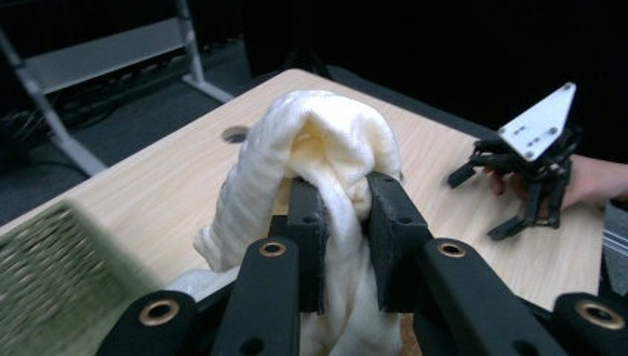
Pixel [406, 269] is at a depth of 8.0 cm.
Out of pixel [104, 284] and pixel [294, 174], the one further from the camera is pixel [104, 284].
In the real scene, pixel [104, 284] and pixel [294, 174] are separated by 33.4 cm, point to point.
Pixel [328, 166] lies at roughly 9.9 cm from the camera.
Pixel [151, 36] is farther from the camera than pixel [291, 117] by 151.7 cm.
